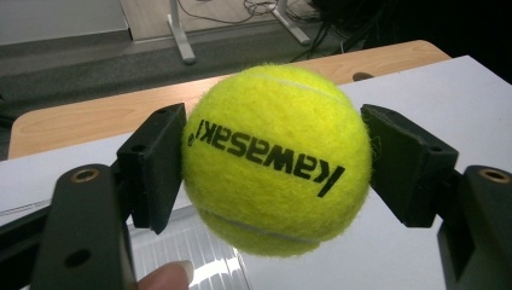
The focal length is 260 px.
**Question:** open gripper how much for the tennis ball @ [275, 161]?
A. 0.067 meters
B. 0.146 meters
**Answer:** A. 0.067 meters

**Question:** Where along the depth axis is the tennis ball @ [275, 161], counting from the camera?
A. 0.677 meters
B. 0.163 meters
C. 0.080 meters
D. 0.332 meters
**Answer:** C. 0.080 meters

